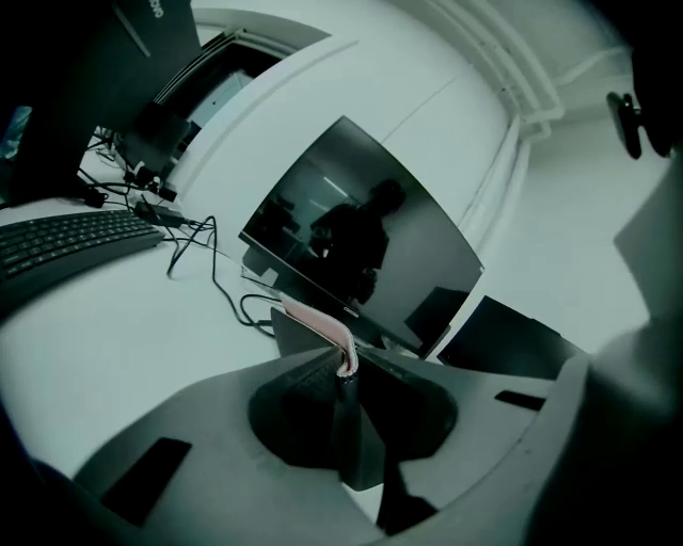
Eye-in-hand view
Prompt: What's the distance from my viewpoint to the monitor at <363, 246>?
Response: It's 355 mm away.

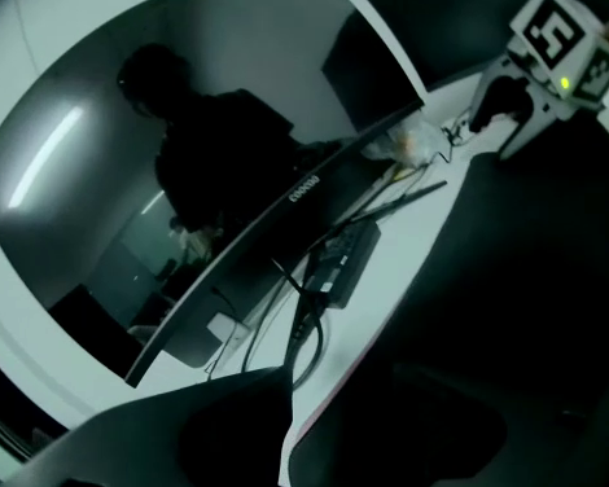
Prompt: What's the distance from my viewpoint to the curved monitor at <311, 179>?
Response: It's 229 mm away.

